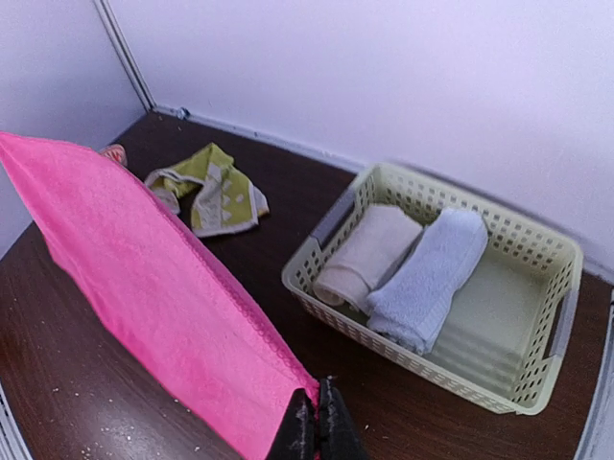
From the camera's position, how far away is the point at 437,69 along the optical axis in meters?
0.343

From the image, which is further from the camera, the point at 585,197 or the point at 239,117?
the point at 239,117

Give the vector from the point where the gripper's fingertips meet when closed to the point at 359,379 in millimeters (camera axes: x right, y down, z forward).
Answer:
(51, 113, 241)

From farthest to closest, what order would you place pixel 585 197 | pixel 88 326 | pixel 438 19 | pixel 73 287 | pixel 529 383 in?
1. pixel 73 287
2. pixel 88 326
3. pixel 585 197
4. pixel 438 19
5. pixel 529 383

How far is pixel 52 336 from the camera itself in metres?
0.409

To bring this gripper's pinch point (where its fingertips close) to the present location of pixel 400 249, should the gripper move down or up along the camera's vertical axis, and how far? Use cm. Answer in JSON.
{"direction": "up", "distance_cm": 2.9}

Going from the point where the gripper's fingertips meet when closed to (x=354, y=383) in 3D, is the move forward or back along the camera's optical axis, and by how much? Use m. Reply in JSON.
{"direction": "forward", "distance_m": 0.238}

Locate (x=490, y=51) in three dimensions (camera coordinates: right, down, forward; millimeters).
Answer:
(198, -196, 285)

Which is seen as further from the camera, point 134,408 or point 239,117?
point 239,117

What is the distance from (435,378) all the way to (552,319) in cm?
14.7

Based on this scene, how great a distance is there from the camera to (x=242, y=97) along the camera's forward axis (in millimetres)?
603

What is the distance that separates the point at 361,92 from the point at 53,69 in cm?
75.8

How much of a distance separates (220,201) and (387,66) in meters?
0.329

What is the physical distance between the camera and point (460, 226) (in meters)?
0.353

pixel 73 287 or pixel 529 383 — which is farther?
pixel 73 287

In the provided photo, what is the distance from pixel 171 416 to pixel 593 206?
0.602 meters

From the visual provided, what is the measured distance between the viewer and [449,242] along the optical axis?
343mm

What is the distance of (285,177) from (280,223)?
0.097 m

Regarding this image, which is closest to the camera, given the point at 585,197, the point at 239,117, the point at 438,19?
the point at 438,19

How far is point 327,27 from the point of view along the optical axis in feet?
1.270

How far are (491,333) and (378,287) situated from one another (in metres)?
0.153

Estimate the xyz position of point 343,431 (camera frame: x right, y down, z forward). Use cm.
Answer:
(0.8, 4.8, 6.6)

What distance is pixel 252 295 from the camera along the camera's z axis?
41.7 centimetres

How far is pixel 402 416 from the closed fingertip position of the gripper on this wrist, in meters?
0.271

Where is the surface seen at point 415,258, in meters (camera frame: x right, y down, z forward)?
(0.114, 0.033, 0.344)

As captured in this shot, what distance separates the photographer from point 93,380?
1.182 ft

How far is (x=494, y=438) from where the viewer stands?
261mm
